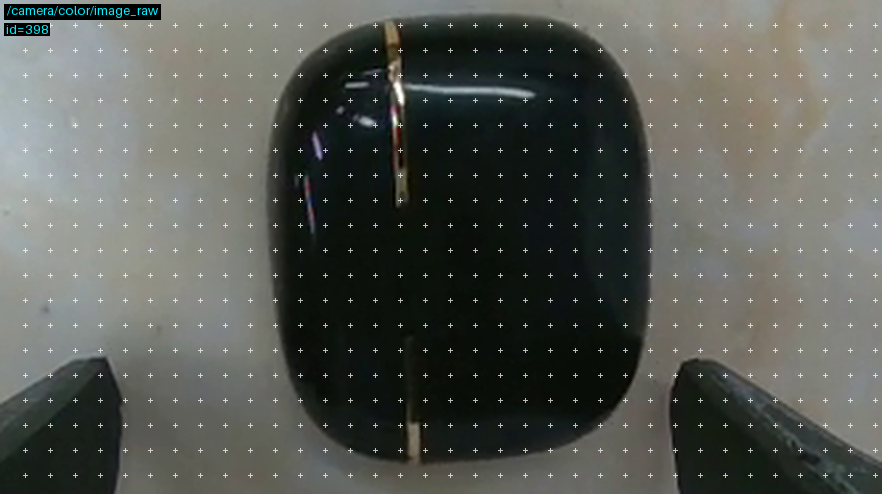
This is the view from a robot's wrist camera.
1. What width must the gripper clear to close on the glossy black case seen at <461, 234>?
I'd estimate 44 millimetres.
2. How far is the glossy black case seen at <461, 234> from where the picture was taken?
Looks like 128 millimetres.
